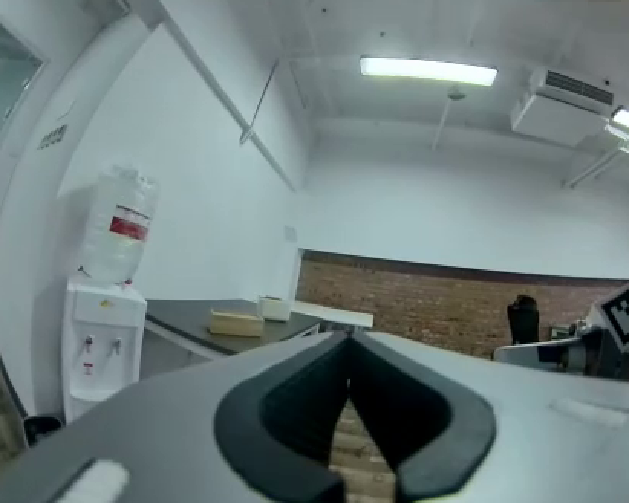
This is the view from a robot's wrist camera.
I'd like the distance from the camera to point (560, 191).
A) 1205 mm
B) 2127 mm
B
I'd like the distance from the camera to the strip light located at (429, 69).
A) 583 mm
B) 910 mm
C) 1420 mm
C
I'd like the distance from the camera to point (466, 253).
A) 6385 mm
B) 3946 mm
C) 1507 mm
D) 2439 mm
D
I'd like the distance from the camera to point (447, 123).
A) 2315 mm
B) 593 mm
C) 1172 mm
A
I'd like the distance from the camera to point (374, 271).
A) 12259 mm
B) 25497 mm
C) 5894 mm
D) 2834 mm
D
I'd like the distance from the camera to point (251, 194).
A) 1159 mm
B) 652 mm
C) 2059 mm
C
